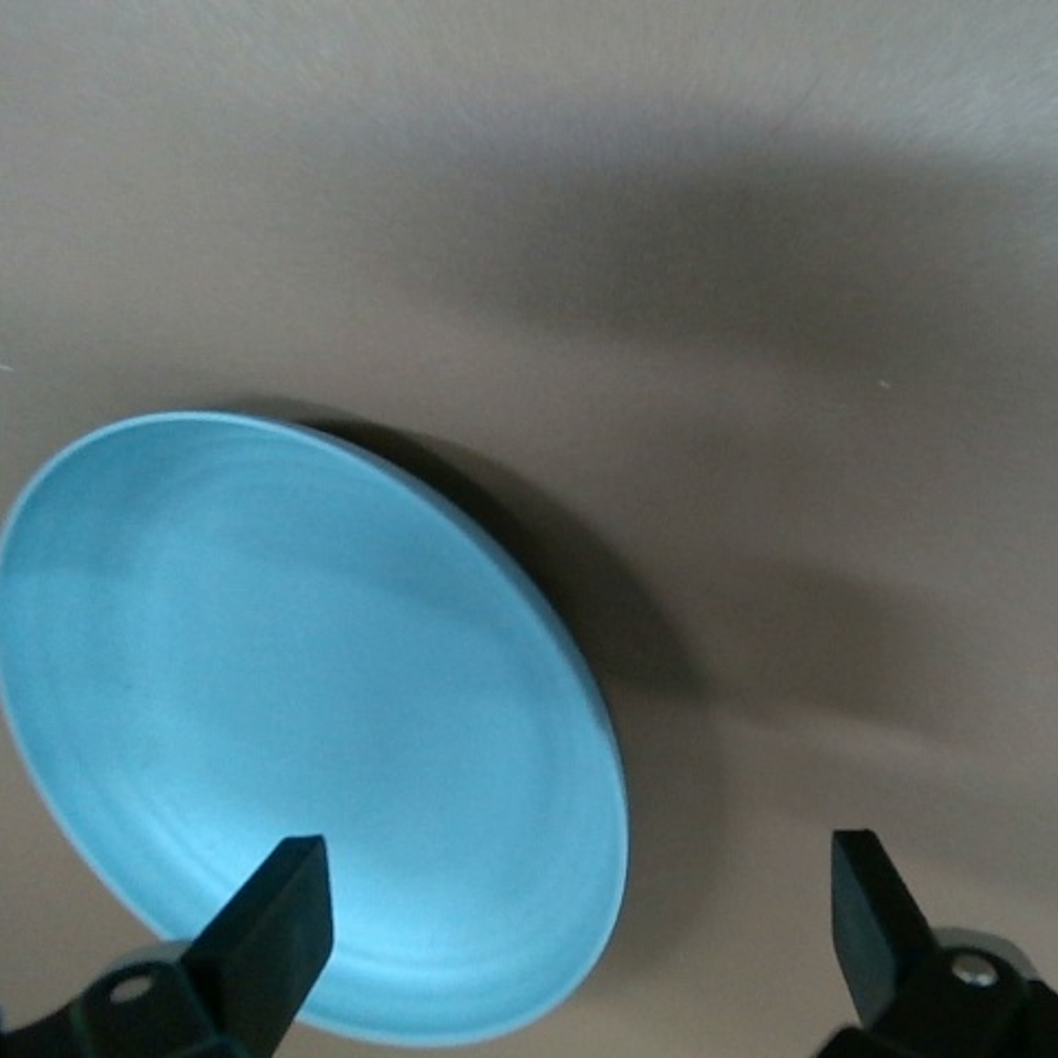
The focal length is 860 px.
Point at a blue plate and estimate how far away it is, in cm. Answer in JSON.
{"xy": [294, 708], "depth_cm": 26.0}
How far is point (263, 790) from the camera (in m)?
0.276
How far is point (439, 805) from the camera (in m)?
0.256
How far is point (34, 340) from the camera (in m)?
0.244
